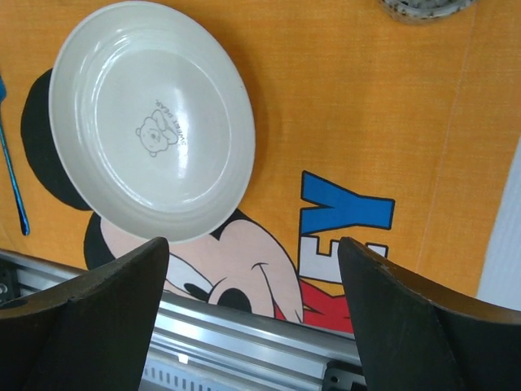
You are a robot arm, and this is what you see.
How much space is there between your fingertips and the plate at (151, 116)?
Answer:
about 18.9 centimetres
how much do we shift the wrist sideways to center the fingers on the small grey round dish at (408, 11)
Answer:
8.7 centimetres right
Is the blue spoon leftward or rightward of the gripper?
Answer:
left
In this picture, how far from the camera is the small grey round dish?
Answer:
about 17.7 centimetres
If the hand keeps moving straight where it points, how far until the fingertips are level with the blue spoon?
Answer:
about 14.5 centimetres
